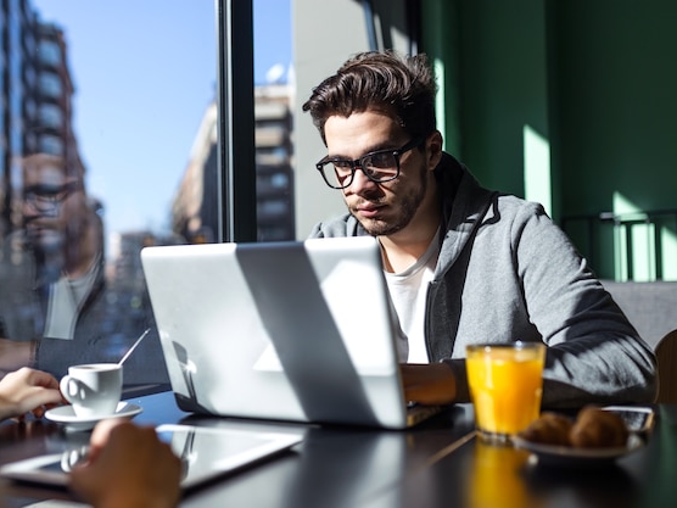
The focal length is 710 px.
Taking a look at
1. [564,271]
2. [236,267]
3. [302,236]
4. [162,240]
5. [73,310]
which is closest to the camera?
[236,267]

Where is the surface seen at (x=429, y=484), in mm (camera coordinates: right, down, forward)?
(76, 192, 595)

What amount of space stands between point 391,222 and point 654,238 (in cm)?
326

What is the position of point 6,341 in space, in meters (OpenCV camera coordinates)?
(-0.69, 0.18, 1.49)

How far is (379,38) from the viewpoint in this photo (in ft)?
11.5

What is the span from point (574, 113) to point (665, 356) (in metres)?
3.33

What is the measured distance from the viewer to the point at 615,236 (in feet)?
13.9

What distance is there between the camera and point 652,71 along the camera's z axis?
4184 mm

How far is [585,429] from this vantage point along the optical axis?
652 millimetres

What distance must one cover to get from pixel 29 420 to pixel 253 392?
30cm

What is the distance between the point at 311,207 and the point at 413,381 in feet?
7.97

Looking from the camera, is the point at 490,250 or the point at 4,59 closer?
the point at 490,250

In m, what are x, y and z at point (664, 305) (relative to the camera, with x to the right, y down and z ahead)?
(0.79, 0.12, 1.73)

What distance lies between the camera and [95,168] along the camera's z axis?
3.99 metres

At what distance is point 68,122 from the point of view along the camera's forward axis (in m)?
4.03

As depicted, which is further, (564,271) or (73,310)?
(73,310)

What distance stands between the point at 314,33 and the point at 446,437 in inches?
116

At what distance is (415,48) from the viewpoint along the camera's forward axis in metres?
3.73

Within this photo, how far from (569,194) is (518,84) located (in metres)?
0.80

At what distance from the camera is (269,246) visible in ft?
2.58

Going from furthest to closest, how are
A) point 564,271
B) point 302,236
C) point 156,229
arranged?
point 156,229, point 302,236, point 564,271

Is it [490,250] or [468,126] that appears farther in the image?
[468,126]

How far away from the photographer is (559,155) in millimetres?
4259
